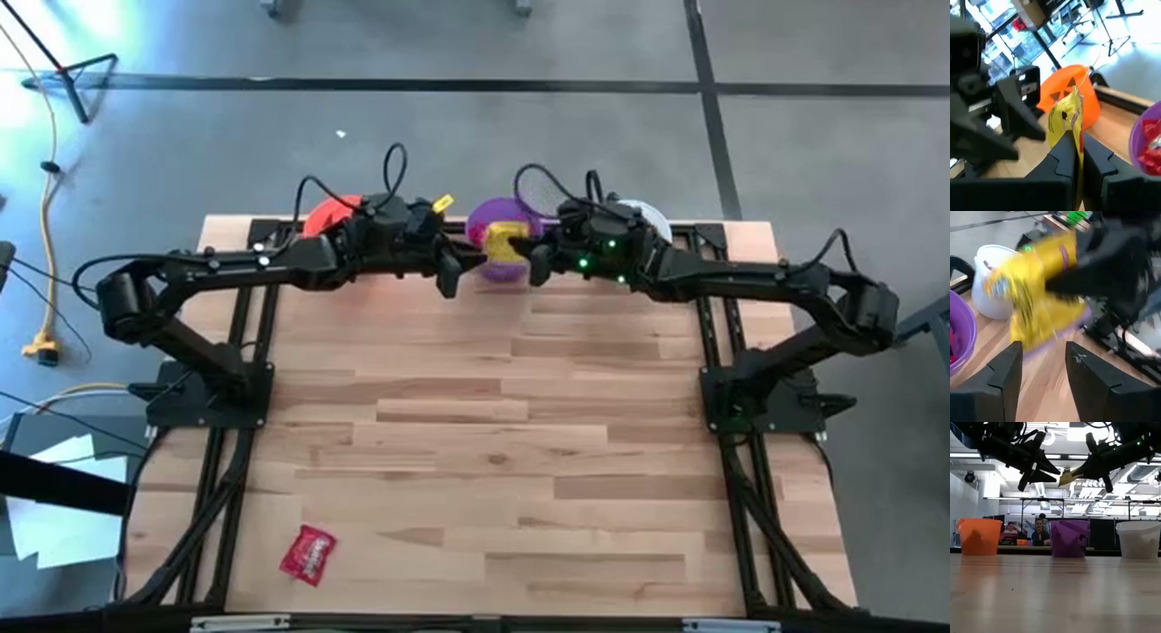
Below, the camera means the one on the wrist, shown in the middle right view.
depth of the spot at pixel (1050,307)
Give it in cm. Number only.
13.8
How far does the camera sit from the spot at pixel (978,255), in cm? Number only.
36.0
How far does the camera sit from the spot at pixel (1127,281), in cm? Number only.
16.4
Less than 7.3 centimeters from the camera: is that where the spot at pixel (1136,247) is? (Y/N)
N
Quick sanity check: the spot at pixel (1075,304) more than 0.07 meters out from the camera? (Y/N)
Y
